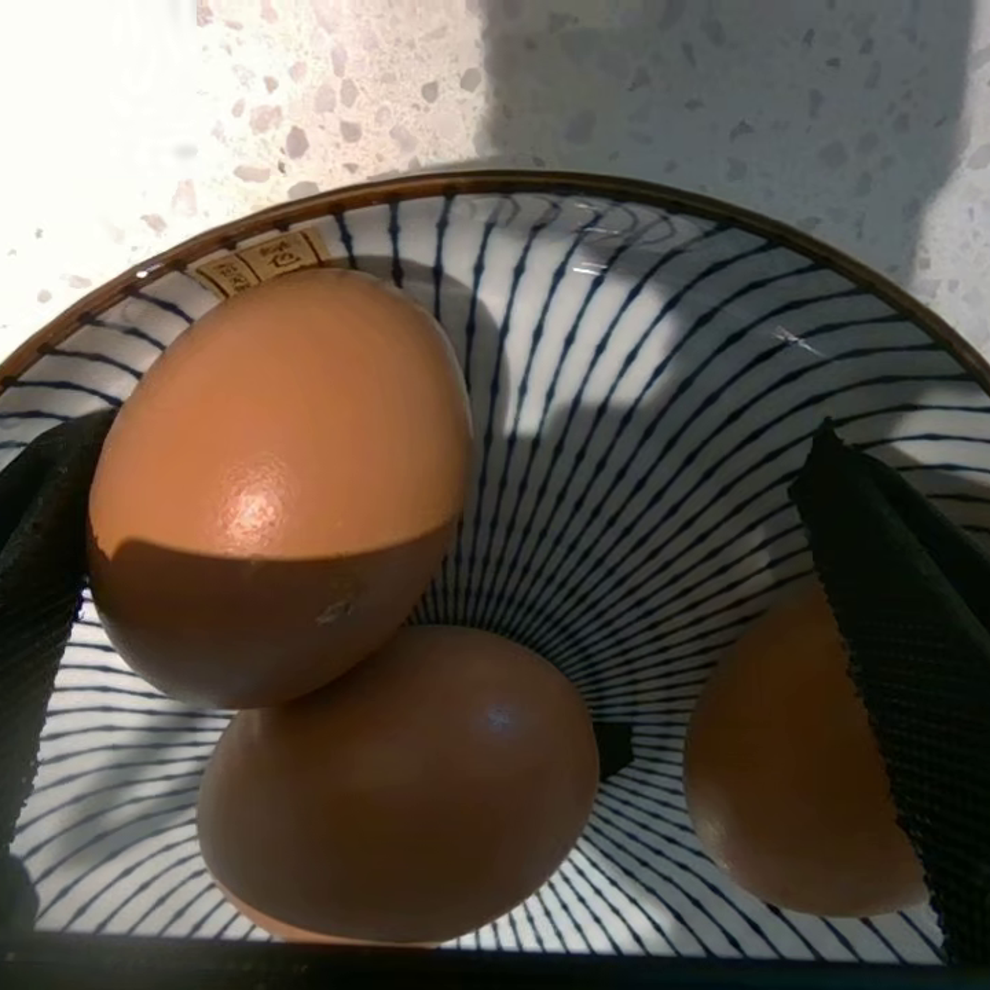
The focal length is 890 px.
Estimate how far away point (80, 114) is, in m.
0.122
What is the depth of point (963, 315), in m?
0.137
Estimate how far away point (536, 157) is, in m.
0.126
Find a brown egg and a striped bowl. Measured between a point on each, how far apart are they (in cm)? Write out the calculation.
Brown egg: pixel (436, 717), depth ≈ 11.7 cm
Striped bowl: pixel (668, 332), depth ≈ 13.1 cm
Gap in the image plane ≈ 6.4 cm
Depth gap = 13.1 - 11.7 = 1.4 cm
Total distance = √(gap in the image plane² + depth gap²) = √(6.4² + 1.4²) = 6.6 cm
